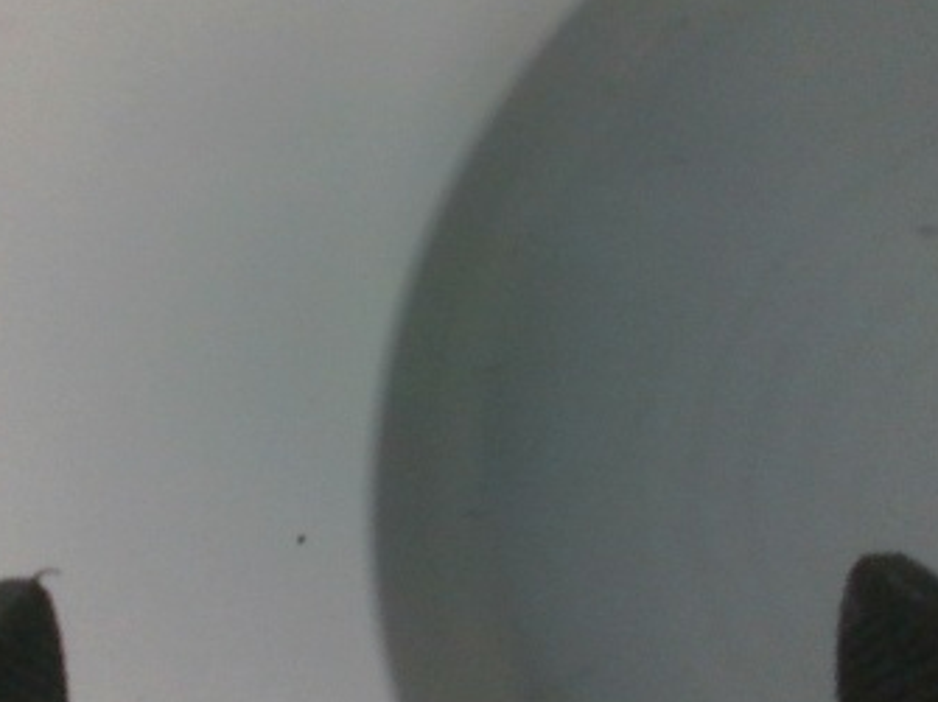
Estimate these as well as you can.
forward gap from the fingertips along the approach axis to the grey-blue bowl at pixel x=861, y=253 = 6 centimeters
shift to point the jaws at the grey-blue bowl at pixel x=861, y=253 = 5 centimeters to the right, 2 centimeters up
